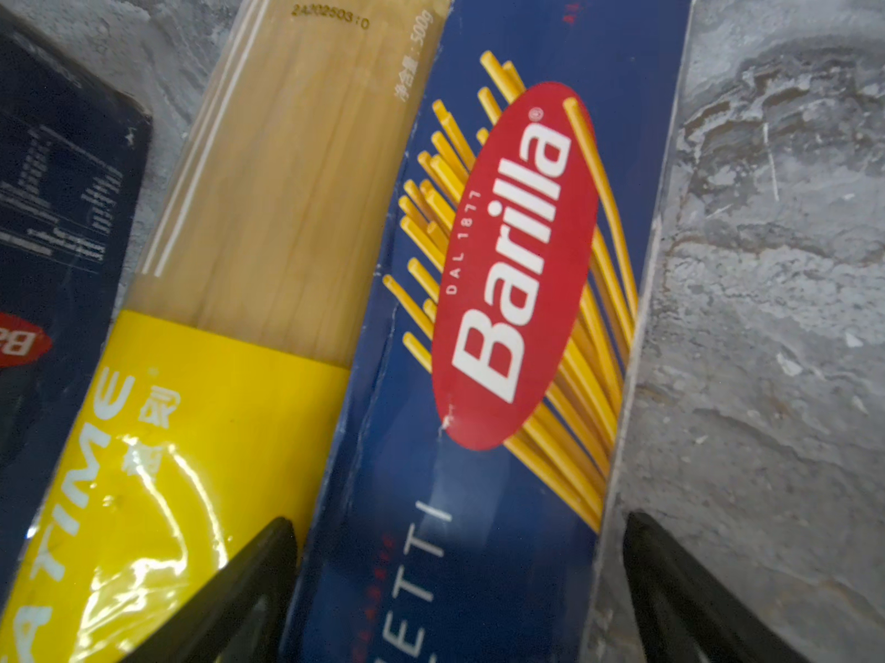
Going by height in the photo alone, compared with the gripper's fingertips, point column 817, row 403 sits higher.
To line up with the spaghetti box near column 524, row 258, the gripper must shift right.
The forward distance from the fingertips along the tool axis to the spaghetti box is 0.7 inches.
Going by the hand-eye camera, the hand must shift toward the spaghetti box up.
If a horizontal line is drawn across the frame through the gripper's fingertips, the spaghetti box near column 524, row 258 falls above it.
